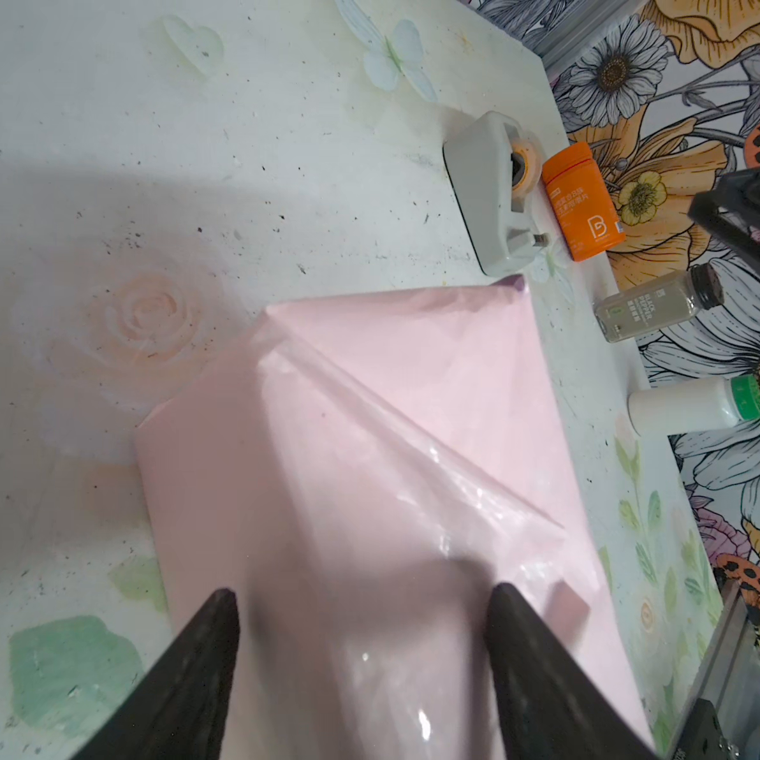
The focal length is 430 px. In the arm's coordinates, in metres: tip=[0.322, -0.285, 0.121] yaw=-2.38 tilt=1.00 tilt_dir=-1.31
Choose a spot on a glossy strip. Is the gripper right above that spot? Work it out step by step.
Glossy strip: pixel (430, 477)
Where the gripper would land: (361, 616)
Offset right in the picture ≈ 0.001 m
Offset up in the picture ≈ 0.026 m
Picture right, in the arm's axes = (cos(yaw), sin(yaw)) = (cos(-2.38), sin(-2.38)) = (-0.724, -0.690)
Picture up, in the arm's axes = (-sin(yaw), cos(yaw)) = (0.690, -0.724)
Move = offset right × picture right + offset up × picture up = 0.001 × (-0.724, -0.690) + 0.026 × (0.690, -0.724) = (0.017, -0.020) m
New position = tip + move = (0.322, -0.285) + (0.017, -0.020) = (0.339, -0.305) m
Distance to move = √(0.017² + (-0.020)²) = 0.026 m
Lined up (within 0.02 m)? 0.026 ≥ 0.02, so no
